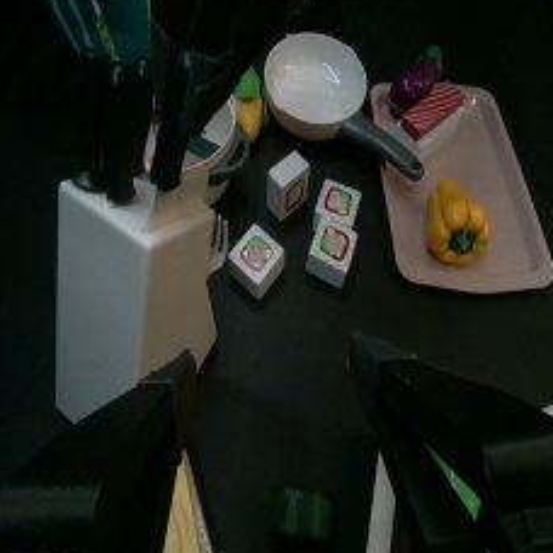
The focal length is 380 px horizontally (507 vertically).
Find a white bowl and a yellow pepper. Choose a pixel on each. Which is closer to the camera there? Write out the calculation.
White bowl: at (318, 81), depth ≈ 45.6 cm
Yellow pepper: at (457, 221), depth ≈ 32.6 cm
Compare the depths: 32.6 < 45.6
Closer to the camera: yellow pepper
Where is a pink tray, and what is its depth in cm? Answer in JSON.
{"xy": [508, 231], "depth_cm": 38.0}
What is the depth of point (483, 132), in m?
0.439
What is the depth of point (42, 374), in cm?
30.6
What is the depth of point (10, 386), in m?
0.302
